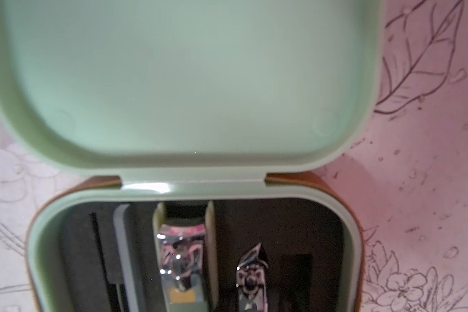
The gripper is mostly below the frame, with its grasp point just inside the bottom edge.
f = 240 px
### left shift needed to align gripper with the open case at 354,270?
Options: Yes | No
No

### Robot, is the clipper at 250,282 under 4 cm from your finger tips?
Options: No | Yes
Yes

